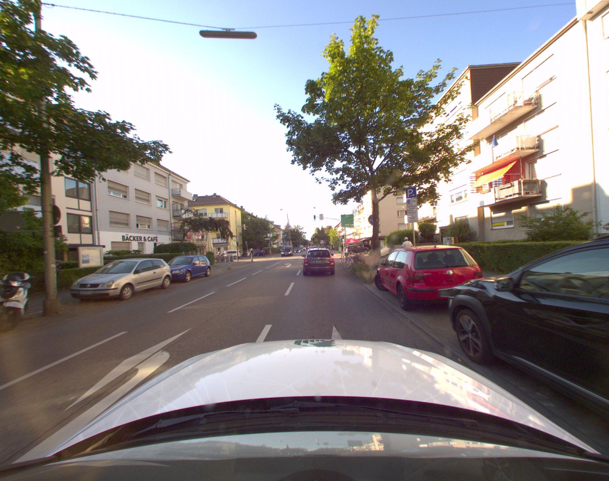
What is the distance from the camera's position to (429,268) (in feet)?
16.7

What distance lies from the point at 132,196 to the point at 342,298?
27.7 meters

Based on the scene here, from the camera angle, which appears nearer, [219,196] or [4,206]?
[4,206]

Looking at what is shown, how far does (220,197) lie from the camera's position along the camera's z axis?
2347 inches

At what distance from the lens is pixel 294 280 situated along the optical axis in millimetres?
11480

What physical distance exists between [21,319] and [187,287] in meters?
5.76

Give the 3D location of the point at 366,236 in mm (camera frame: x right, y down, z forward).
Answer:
(14972, -986, 59534)

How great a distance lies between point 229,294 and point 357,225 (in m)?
68.3

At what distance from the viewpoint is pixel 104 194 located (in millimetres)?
22845

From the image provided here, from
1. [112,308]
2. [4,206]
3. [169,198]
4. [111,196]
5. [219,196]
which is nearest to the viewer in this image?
[112,308]

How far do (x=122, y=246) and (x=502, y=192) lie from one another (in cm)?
3257

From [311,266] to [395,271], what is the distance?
6.63 meters

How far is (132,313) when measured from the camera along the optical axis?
6847 mm

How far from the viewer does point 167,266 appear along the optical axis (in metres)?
12.1

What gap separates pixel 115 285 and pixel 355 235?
6896cm

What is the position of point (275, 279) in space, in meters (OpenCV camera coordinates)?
(-1.38, 1.87, 12.12)

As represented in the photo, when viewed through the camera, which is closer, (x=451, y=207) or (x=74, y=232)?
(x=74, y=232)

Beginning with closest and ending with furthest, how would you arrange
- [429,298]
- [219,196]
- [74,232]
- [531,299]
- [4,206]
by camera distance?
[531,299]
[429,298]
[4,206]
[74,232]
[219,196]

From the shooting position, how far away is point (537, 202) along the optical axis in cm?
1558

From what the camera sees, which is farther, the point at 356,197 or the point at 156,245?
the point at 156,245

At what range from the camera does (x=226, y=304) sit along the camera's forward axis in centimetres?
684

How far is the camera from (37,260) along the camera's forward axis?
10081 mm

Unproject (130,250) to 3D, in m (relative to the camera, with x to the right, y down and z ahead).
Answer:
(-17.65, 1.03, 25.69)
